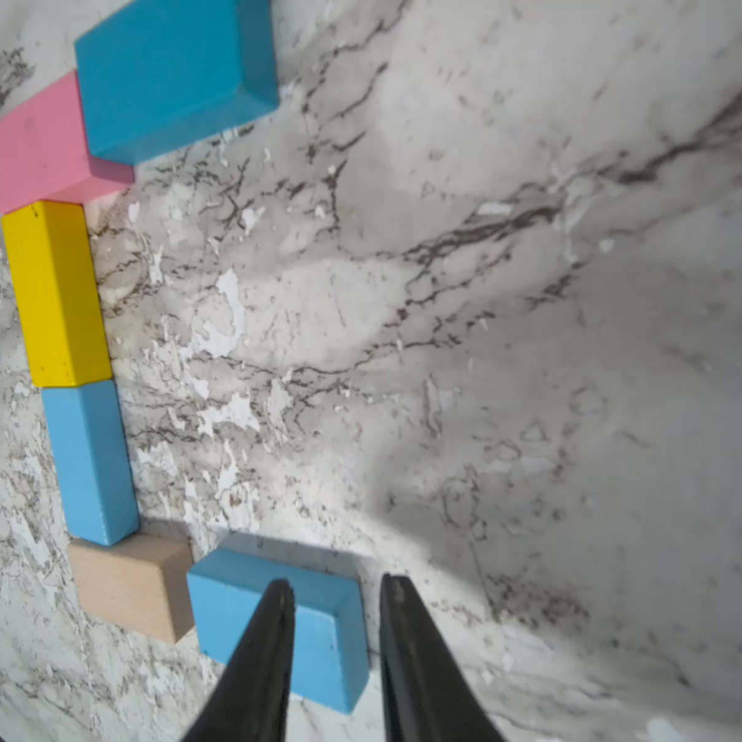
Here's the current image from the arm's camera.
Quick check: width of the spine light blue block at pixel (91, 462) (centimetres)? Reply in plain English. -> The spine light blue block at pixel (91, 462) is approximately 2.9 cm in width.
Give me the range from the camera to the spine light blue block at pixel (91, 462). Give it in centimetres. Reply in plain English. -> In this image, the depth of the spine light blue block at pixel (91, 462) is roughly 15.2 cm.
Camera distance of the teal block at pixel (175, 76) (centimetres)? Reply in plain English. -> From the viewpoint of this photo, the teal block at pixel (175, 76) is 10.3 cm away.
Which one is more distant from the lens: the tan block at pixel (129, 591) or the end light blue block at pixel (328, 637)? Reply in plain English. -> Of the tan block at pixel (129, 591) and the end light blue block at pixel (328, 637), the camera is farther from the tan block.
